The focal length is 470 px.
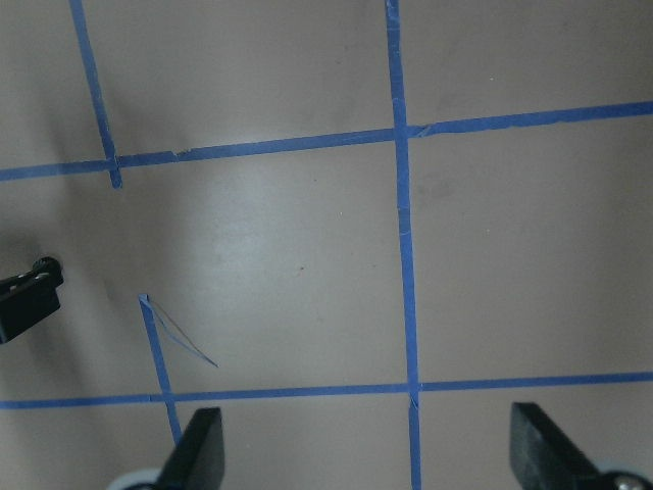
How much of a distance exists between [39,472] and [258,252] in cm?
37.7

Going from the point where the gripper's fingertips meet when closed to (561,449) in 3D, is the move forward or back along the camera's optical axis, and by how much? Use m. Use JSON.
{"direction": "back", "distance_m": 0.044}

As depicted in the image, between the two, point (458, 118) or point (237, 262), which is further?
point (237, 262)

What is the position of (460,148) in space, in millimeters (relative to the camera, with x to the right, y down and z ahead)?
(106, -77, 381)

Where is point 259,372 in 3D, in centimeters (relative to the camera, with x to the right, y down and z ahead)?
(-6.7, 12.4, 46.3)

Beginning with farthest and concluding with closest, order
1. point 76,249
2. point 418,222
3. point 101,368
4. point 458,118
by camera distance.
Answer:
point 101,368 > point 76,249 > point 418,222 > point 458,118

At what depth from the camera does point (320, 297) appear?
0.433 metres

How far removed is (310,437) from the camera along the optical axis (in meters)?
0.484

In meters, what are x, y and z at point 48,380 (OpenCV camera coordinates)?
(-0.288, 0.139, 0.487)

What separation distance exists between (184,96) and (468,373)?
35.1 centimetres

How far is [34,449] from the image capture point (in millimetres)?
519

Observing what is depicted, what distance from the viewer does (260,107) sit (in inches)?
15.07

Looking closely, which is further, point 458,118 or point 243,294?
point 243,294

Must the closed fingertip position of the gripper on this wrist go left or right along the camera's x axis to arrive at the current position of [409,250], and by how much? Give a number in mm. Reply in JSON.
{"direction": "right", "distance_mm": 58}

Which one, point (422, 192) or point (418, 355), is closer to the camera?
point (422, 192)

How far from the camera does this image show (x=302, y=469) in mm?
498

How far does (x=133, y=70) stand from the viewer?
1.250ft

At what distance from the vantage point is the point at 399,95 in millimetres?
371

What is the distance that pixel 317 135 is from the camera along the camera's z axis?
15.21 inches

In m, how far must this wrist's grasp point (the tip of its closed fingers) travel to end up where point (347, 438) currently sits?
0.349

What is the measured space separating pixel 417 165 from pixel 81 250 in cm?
31.2

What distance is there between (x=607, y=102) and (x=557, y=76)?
44 mm

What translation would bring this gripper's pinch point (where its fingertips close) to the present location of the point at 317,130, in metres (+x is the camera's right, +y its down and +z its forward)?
(-0.021, -0.151, 0.225)

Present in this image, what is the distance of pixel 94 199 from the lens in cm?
41.9

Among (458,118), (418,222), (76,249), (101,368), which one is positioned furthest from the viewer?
(101,368)

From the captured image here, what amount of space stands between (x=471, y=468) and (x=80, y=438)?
41.4 centimetres

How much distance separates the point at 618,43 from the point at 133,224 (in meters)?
0.416
